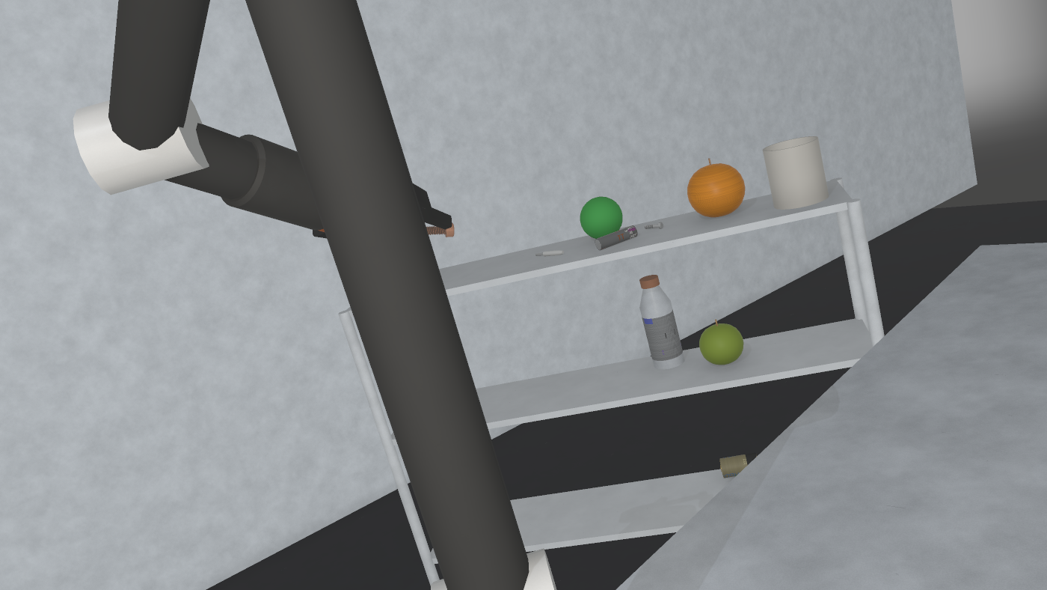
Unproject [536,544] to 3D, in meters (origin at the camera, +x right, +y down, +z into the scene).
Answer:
(0.022, 0.411, 1.438)

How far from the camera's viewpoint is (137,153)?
1.721 feet

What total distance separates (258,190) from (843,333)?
3.334ft

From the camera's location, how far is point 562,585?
2128 mm

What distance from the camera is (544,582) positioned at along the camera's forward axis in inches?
16.80

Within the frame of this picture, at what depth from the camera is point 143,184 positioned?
0.547 meters

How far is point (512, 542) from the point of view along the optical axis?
422 millimetres

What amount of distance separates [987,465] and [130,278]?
2.304 meters

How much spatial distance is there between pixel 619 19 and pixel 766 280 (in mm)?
1300

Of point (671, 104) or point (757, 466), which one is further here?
point (671, 104)

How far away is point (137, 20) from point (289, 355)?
2334 millimetres

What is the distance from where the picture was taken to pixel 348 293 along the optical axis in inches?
15.17

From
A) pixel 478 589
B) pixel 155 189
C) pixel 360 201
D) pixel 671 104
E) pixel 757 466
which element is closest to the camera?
pixel 360 201

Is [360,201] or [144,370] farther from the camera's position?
[144,370]

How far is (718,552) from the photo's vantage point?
62.4cm

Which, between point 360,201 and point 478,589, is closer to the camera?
point 360,201

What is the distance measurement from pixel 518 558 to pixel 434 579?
44.52 inches

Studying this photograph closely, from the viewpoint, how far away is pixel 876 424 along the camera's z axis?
737 millimetres

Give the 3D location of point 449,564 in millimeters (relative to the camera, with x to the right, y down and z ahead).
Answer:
(-35, 129, 417)

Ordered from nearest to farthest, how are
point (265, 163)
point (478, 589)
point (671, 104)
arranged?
point (478, 589) < point (265, 163) < point (671, 104)

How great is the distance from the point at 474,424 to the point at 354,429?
2.500 meters

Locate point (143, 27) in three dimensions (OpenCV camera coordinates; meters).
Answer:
(-0.192, -0.135, 0.440)

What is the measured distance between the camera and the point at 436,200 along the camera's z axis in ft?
9.571
